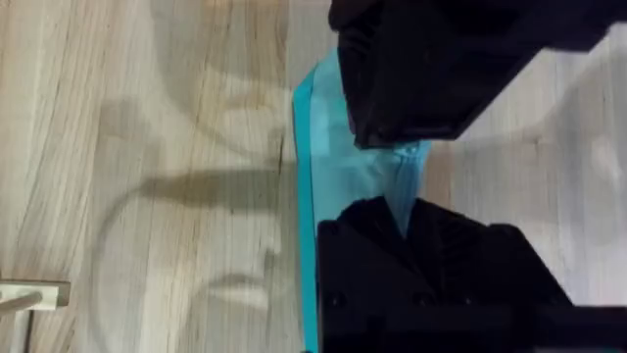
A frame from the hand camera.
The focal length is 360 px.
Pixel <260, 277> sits 26cm from the camera.
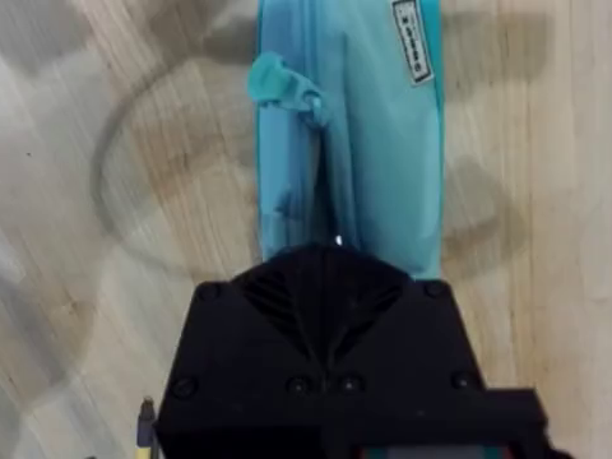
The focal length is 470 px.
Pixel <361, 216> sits 19cm from the camera.
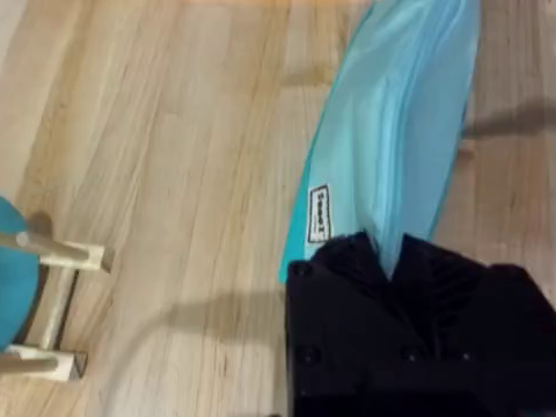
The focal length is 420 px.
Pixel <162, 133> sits 31cm from the camera.
